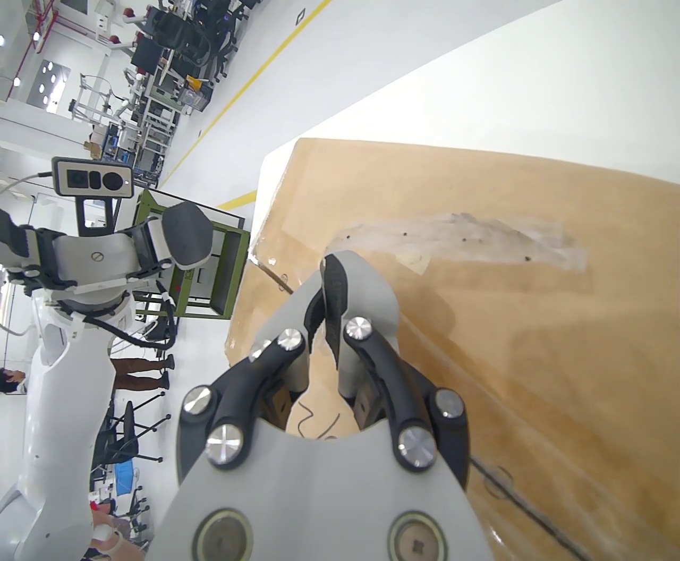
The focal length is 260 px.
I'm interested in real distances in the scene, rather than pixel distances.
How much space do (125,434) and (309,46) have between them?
420.5cm

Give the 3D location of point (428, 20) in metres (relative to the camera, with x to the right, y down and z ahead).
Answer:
(0.507, -1.259, 1.163)

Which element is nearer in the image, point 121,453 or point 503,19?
point 503,19

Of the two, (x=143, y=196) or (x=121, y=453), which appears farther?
(x=121, y=453)

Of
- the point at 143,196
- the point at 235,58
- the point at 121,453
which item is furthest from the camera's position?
the point at 235,58

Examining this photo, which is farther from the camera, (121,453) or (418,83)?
(121,453)

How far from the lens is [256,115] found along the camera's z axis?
2.384 meters

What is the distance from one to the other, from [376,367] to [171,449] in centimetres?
339.1

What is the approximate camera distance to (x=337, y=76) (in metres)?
1.618

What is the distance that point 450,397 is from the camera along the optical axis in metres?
0.067

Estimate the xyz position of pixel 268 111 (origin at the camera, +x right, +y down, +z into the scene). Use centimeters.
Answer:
(-54.3, -142.8, 222.0)

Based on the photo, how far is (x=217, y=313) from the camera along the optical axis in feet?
6.062

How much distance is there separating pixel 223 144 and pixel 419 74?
10.130ft

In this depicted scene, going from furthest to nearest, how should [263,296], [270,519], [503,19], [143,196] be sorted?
[143,196] → [503,19] → [263,296] → [270,519]

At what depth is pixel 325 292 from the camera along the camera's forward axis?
0.367ft

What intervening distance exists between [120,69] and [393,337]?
7204mm

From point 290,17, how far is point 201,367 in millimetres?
3538

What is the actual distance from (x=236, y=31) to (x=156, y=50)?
3.758ft

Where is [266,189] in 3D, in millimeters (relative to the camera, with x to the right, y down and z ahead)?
(-145, -189, 584)

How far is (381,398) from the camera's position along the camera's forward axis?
68 mm

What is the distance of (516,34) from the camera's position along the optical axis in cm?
24.4

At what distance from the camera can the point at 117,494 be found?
2819 mm

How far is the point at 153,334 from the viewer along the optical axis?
2.772m
